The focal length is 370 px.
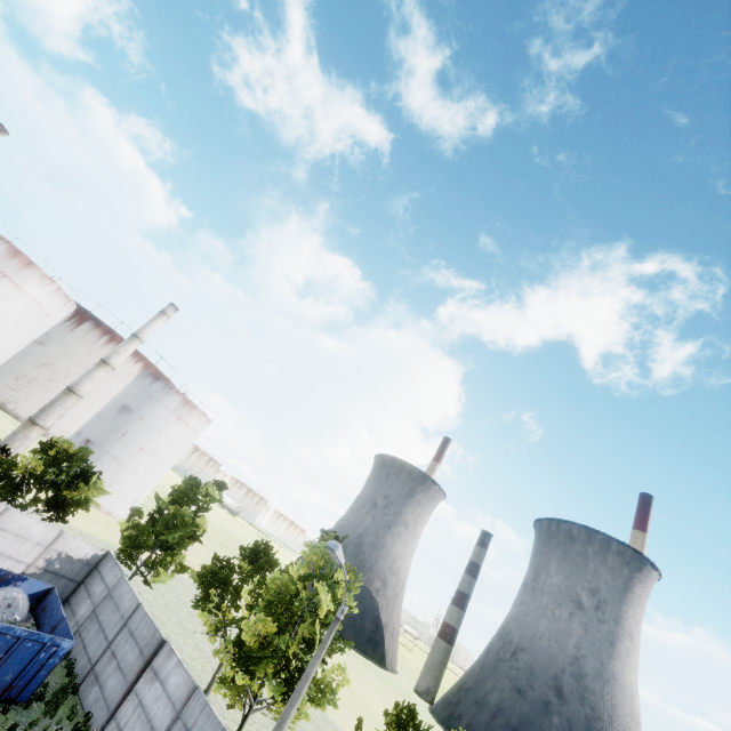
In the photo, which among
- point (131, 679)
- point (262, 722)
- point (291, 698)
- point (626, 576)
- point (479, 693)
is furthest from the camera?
point (626, 576)

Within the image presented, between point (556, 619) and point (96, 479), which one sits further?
point (556, 619)

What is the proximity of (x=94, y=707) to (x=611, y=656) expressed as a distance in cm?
8220

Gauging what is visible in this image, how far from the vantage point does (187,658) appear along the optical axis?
25688 millimetres

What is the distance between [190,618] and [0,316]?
3605 centimetres

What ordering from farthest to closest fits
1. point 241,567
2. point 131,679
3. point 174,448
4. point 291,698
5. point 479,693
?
point 479,693, point 174,448, point 241,567, point 131,679, point 291,698

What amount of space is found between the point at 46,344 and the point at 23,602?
75663 mm

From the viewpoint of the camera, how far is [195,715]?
524 inches

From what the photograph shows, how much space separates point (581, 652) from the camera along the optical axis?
6425 cm

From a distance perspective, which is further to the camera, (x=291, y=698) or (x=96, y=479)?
(x=96, y=479)

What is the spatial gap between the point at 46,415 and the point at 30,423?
1.58 metres

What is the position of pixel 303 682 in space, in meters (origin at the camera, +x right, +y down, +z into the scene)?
(-1.95, 9.90, 11.42)

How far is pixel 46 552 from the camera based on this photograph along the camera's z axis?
63.1 ft

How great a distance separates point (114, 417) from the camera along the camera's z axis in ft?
163

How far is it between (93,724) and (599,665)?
79.7 m

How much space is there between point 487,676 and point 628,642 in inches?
1041

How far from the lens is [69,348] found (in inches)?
2889

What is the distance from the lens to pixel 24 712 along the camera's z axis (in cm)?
1348

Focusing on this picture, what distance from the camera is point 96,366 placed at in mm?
45375

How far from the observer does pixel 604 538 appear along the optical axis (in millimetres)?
73875

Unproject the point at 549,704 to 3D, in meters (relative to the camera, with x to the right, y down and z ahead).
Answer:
(30.11, 55.28, 59.66)

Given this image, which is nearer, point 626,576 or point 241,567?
point 241,567

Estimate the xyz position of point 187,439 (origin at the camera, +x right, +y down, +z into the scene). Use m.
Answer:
(-26.59, 11.03, 54.72)
